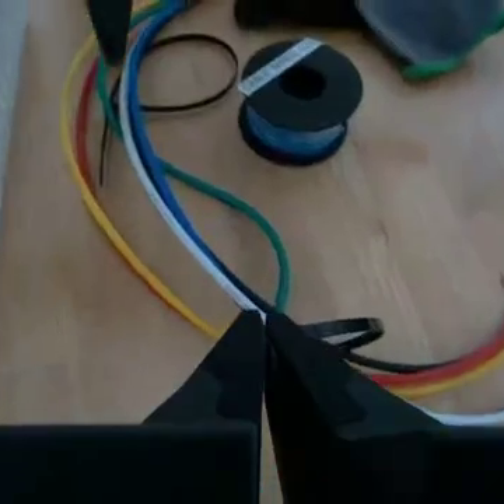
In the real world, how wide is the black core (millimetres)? 64
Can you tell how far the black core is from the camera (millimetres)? 255
